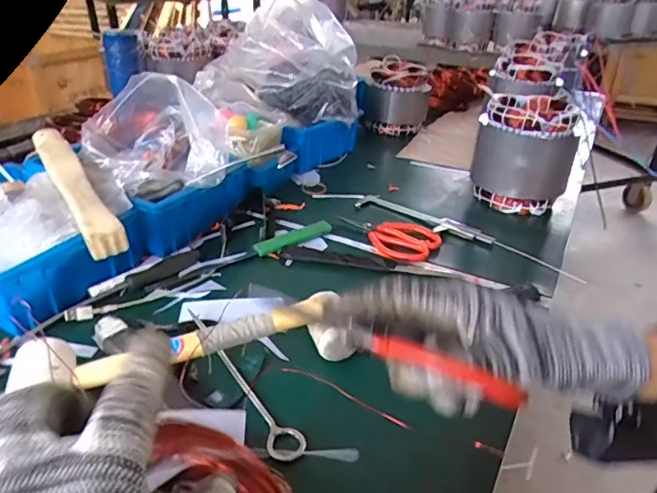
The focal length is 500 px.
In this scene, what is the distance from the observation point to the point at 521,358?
0.272 metres

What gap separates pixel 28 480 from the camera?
0.154 metres

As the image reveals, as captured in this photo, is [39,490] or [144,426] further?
[144,426]

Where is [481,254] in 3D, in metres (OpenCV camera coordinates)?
(0.213, 0.011, 0.701)

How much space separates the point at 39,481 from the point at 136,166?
1.801 ft

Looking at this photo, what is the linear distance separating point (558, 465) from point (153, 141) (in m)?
1.078

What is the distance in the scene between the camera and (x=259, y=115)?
3.058 feet

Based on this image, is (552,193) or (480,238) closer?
(480,238)

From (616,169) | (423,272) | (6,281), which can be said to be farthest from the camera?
(616,169)

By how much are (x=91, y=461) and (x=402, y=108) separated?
1.019 metres

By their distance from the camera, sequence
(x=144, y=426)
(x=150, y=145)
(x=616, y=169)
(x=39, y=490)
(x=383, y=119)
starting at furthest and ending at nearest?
(x=616, y=169) → (x=383, y=119) → (x=150, y=145) → (x=144, y=426) → (x=39, y=490)

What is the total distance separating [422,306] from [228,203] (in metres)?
0.531

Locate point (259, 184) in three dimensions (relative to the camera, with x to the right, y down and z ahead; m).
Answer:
(-0.112, -0.100, 0.817)

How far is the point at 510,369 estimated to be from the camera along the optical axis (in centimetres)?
26.9

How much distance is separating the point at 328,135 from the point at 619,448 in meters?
0.754

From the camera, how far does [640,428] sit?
1.012 feet

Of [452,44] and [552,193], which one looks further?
[452,44]

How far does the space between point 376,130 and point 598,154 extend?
54.06 inches

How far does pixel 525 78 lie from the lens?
1.012 m

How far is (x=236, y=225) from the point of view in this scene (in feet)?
2.541

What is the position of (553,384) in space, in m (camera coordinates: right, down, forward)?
(0.122, 0.075, 0.274)

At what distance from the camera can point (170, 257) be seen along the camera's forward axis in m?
0.682

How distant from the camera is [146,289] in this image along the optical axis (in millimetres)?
635
